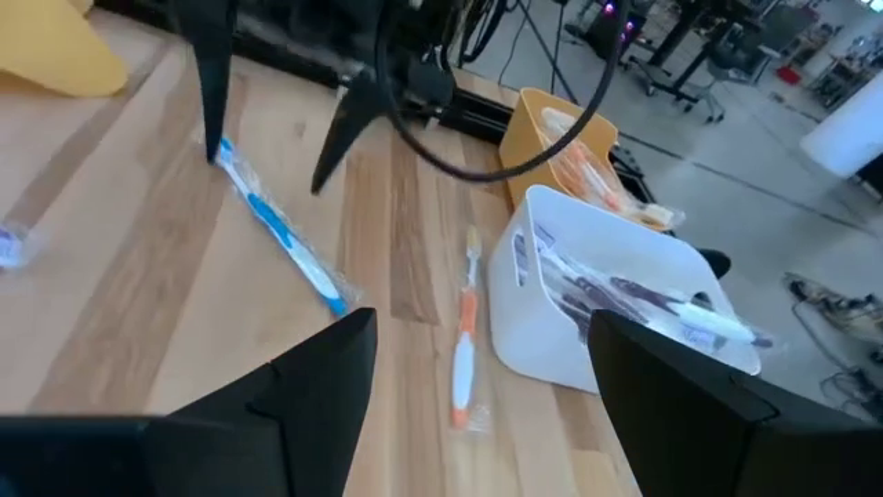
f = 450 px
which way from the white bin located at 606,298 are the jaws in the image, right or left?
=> left
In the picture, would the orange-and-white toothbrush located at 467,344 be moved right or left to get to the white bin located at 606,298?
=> right
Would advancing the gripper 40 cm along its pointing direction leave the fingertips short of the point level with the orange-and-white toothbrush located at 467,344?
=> no
